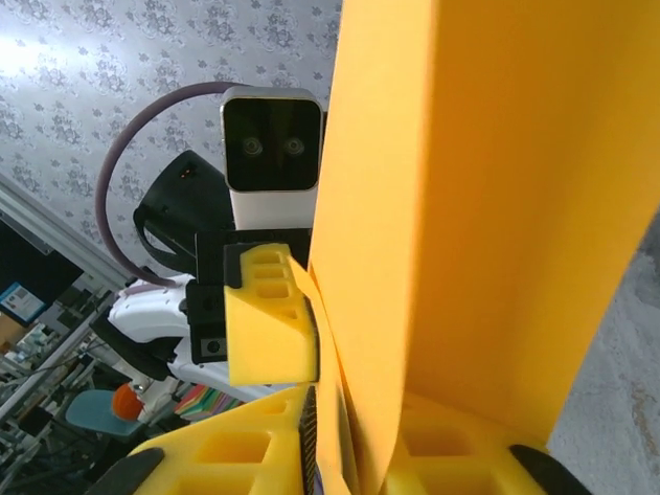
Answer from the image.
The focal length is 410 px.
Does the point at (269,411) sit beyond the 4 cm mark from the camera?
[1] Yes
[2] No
[1] Yes

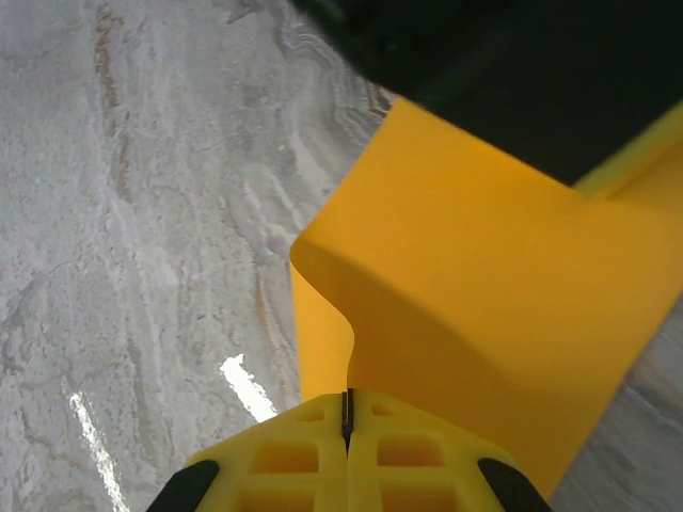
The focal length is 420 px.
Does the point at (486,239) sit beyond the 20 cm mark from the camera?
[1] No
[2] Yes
[1] No

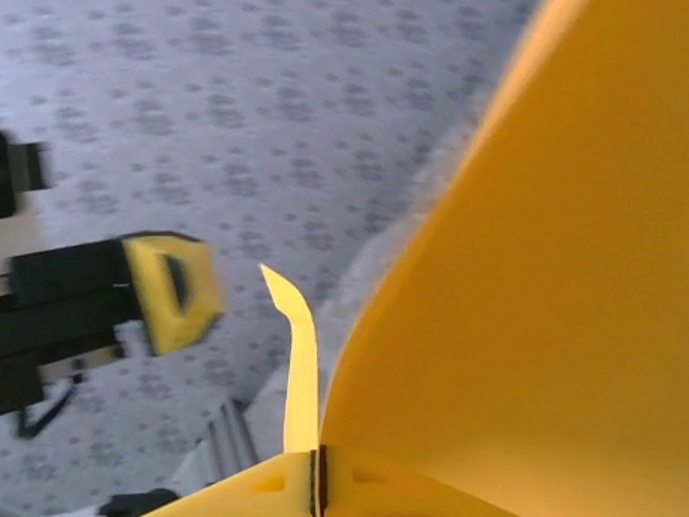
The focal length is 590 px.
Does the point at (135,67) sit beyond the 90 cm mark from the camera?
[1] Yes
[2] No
[2] No

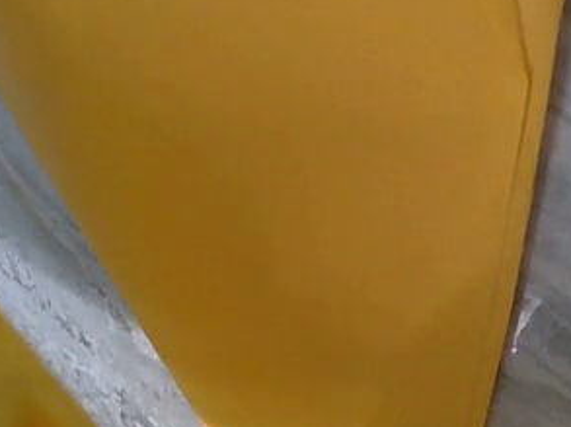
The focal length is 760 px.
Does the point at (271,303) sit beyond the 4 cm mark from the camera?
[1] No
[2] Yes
[2] Yes

